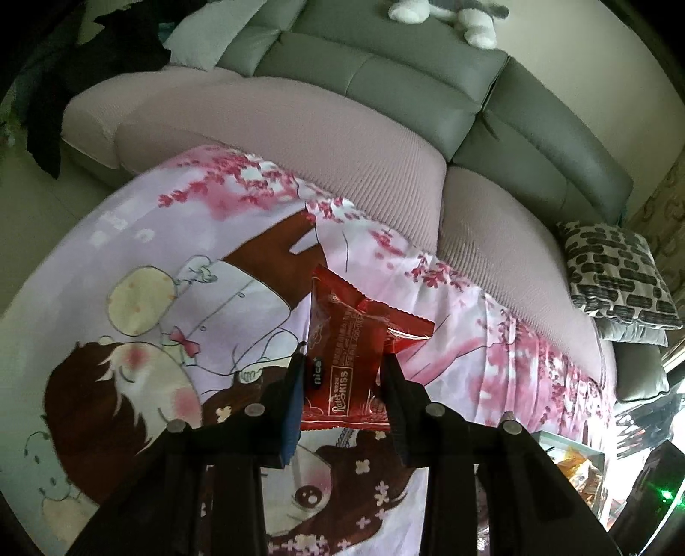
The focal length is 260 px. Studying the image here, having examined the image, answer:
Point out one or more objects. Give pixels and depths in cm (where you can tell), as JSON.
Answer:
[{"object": "plush toy", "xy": [450, 16]}, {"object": "red snack packet", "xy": [346, 364], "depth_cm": 10.1}, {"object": "pink-covered grey sofa", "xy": [385, 86], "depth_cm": 61.0}, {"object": "pink cartoon-print cloth", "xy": [171, 239], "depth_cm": 20.0}]

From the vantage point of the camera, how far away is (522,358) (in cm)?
28.5

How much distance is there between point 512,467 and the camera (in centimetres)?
4.6

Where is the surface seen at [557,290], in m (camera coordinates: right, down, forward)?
(0.462, -0.010, 0.423)

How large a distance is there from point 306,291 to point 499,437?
185mm

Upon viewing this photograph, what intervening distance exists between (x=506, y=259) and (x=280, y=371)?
1.415 feet

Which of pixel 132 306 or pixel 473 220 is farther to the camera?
pixel 473 220

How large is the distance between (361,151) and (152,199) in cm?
37.1

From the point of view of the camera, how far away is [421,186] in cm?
46.7

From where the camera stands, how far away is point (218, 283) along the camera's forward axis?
0.644 feet

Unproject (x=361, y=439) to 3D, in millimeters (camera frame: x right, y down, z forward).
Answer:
(15, 111, 179)

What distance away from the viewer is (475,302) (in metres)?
0.309

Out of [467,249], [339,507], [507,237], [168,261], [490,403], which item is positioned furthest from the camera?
[507,237]

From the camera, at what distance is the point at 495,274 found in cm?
38.1

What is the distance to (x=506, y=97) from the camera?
567mm

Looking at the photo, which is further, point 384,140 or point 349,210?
point 384,140

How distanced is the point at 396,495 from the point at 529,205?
884 millimetres

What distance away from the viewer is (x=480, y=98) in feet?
1.982
